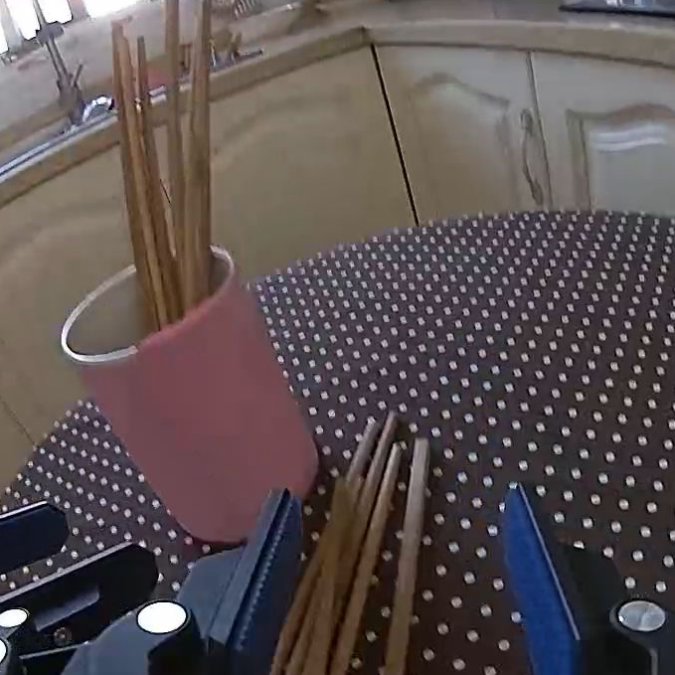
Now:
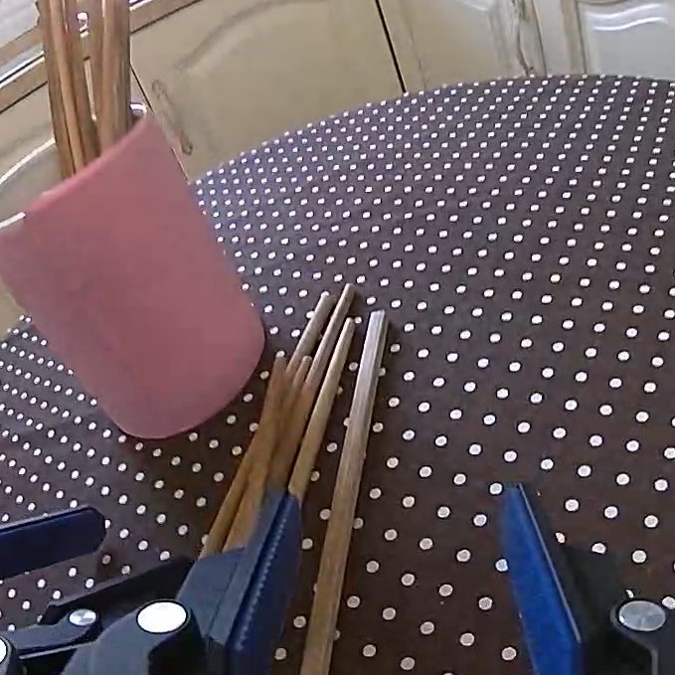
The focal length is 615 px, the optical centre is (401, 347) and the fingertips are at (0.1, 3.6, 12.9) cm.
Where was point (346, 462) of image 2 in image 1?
[402, 571]
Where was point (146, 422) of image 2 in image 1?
[216, 528]
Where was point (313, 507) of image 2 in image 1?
[374, 605]
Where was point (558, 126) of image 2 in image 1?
[571, 264]
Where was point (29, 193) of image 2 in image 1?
[116, 321]
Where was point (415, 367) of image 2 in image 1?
[456, 489]
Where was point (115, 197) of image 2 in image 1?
[213, 345]
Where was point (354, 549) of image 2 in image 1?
[412, 641]
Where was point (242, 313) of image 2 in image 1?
[304, 439]
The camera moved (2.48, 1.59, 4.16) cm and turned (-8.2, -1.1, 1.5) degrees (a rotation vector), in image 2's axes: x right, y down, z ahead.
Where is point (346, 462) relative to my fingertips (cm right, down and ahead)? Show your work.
Match in image 1: (402, 571)
Lens distortion: small
With the camera's turn undone = (402, 571) rotated by (8.2, 1.1, -1.5) degrees = (418, 475)
Shift in x = 418 - 346 = 72 px
Pixels from centre = 418 - 401 = 17 px
Depth = (focal length × move right - pixels from centre × move ahead) / shift = (615 × 2.48 - 17 × 4.16) / 72 = (1525.2 - 70.72) / 72 = 1454.48 / 72 = 20.2 cm
Right of the camera = (x - centre x) × depth / focal length = (346 - 401) × 20.2 / 615 = -1.8 cm
Down from the camera = (y - centre y) × depth / focal length = (462 - 347) × 20.2 / 615 = 3.8 cm
From the fingertips = (right, down, depth) - fingertips = (-1.8, 3.8, 20.2) - (0.1, 3.6, 12.9) = (-1.9, 0.2, 7.3) cm
If I closed now, would that point be between the fingertips? no
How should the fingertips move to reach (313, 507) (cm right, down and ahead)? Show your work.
Match in image 1: (374, 605)
Lens distortion: large, but it has little effect on this depth
With the camera's turn undone = (374, 605) rotated by (8.2, 1.1, -1.5) degrees = (392, 507)
Shift in x = 392 - 313 = 79 px
Pixels from centre = 392 - 401 = -9 px
Depth = (focal length × move right - pixels from centre × move ahead) / shift = (615 × 2.48 - (-9) × 4.16) / 79 = (1525.2 - (-37.44)) / 79 = 1562.64 / 79 = 19.8 cm
Right of the camera = (x - centre x) × depth / focal length = (313 - 401) × 19.8 / 615 = -2.8 cm
Down from the camera = (y - centre y) × depth / focal length = (507 - 347) × 19.8 / 615 = 5.2 cm
From the fingertips = (right, down, depth) - fingertips = (-2.8, 5.2, 19.8) - (0.1, 3.6, 12.9) = (-2.9, 1.6, 6.9) cm
If I closed now, would that point be between the fingertips? no
